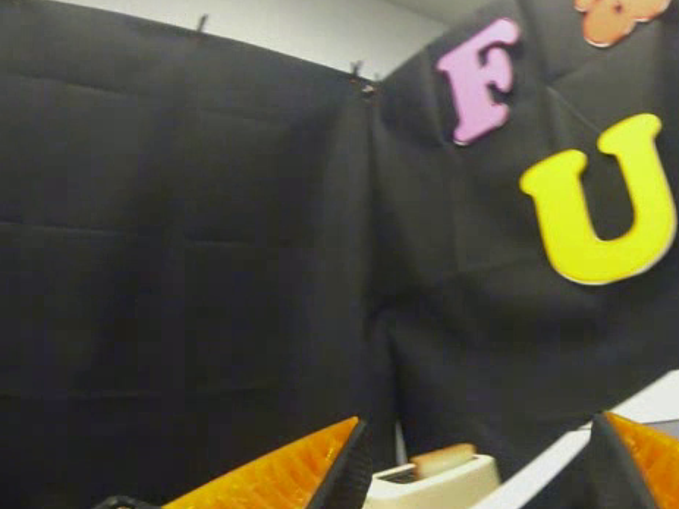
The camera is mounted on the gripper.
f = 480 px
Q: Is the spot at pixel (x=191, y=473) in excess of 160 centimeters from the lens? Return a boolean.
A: False
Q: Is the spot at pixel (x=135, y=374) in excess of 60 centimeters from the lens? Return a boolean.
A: True
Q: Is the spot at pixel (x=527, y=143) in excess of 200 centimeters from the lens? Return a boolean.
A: False
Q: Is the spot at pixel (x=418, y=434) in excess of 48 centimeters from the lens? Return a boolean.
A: True
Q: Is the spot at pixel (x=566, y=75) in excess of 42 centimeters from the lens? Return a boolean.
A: True
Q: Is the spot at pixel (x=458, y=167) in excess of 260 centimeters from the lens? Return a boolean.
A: False
